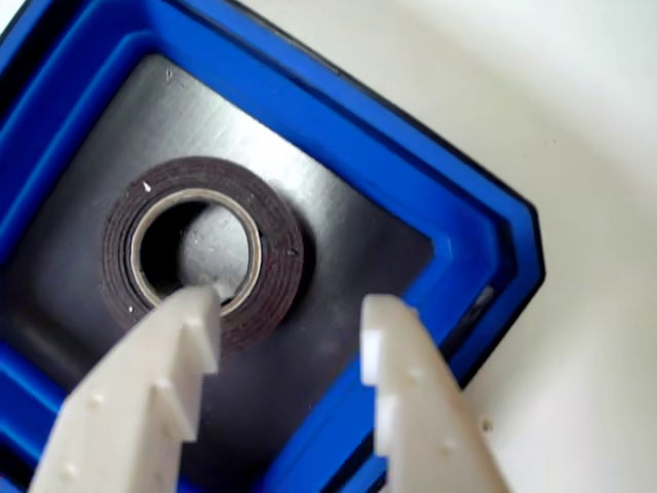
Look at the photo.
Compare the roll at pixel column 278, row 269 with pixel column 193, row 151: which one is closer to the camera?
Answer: the roll at pixel column 278, row 269
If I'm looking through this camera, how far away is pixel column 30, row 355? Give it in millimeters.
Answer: 162 mm
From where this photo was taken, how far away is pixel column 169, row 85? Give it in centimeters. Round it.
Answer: 15 cm
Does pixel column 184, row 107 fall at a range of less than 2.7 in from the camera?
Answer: no
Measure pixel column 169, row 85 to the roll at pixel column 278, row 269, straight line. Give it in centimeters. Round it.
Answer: 13 cm
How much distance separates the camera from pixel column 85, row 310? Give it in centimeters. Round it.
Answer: 16 cm
